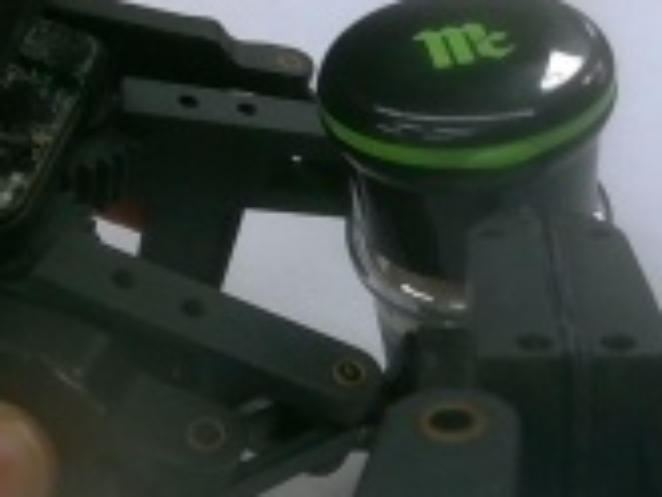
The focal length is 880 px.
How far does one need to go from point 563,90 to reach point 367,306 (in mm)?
125

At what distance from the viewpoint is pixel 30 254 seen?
0.10 m

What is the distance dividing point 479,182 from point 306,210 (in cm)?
5.4

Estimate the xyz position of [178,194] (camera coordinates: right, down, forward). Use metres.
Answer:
(-0.026, -0.010, 0.157)

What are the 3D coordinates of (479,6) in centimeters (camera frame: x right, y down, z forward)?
(2.3, -3.8, 13.3)

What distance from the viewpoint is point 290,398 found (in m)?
0.10

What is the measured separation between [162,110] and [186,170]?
1.4 cm

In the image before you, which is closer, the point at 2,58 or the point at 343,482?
the point at 2,58

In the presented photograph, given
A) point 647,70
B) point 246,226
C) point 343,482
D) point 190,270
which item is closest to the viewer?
point 190,270

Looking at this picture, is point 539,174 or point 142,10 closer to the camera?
point 539,174

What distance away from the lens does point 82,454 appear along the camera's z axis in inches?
3.78

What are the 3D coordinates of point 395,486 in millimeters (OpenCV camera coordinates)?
(5, 19, 69)

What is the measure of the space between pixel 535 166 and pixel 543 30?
0.02 meters

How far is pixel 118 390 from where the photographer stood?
9.4 centimetres

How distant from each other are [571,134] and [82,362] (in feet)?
0.23

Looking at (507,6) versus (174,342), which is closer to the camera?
(174,342)

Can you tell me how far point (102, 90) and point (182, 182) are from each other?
0.02 metres

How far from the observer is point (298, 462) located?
0.331 ft

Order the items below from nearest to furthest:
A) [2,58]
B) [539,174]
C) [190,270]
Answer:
[2,58]
[539,174]
[190,270]

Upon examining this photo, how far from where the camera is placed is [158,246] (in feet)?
0.56

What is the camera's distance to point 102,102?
13.7cm

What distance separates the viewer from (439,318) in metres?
0.13

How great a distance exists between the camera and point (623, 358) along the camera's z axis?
3.23 inches
